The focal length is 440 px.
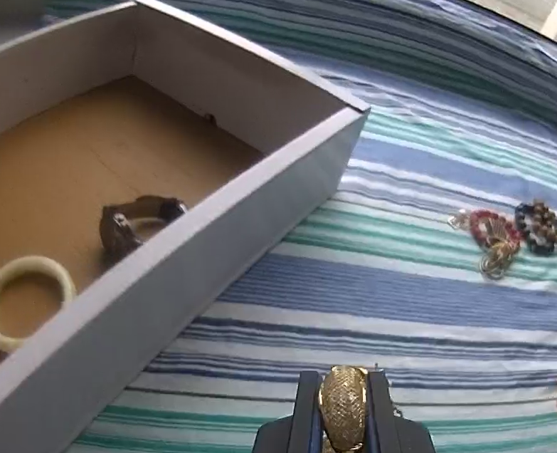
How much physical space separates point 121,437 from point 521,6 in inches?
37.96

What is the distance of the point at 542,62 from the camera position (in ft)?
2.107

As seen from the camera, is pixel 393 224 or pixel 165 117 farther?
pixel 165 117

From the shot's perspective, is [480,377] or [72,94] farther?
[72,94]

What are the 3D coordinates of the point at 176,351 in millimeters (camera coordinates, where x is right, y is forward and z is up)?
(-69, 278, -81)

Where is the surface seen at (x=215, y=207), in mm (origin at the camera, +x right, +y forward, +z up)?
(-35, 241, 11)

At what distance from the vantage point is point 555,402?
0.300 meters

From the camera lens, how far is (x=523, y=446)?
268 mm

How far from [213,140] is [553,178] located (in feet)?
1.624

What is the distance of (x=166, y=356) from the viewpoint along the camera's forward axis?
0.275 m

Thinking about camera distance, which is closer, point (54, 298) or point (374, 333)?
point (54, 298)

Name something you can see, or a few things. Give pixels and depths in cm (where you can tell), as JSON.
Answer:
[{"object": "brown watch", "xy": [136, 226]}, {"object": "white bangle", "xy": [27, 304]}, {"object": "white box", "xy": [228, 215], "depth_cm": 24.8}, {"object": "gold mesh bracelet", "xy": [343, 414]}]

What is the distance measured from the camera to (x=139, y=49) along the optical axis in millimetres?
469

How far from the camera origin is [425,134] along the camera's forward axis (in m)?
0.547

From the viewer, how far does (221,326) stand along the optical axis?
298 mm

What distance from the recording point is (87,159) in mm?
384

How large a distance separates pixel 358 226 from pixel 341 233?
23mm

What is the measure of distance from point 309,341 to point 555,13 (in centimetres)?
88.7
